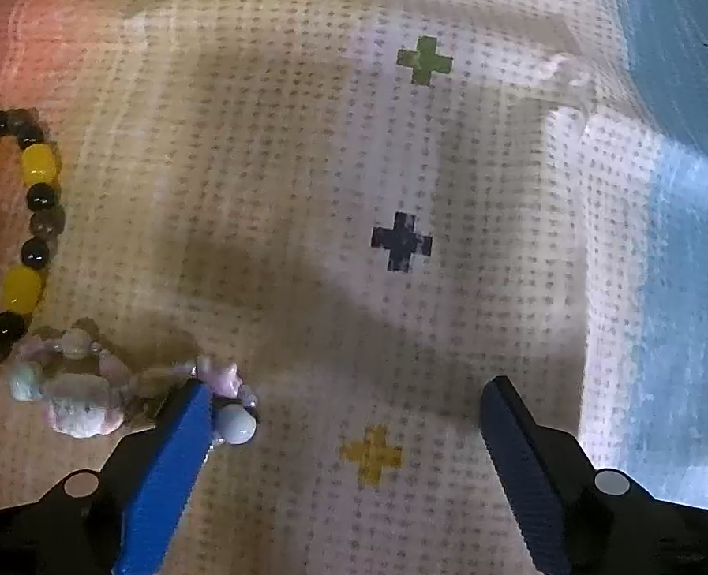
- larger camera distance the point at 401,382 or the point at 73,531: The point at 401,382.
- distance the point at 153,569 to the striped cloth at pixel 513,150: 13.7 cm.
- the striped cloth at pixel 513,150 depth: 13.3 cm.
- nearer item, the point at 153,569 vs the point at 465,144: The point at 153,569.
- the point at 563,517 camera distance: 7.1 cm.
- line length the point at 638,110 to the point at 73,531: 19.1 cm.
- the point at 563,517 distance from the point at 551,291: 6.9 cm.
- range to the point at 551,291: 12.5 cm.
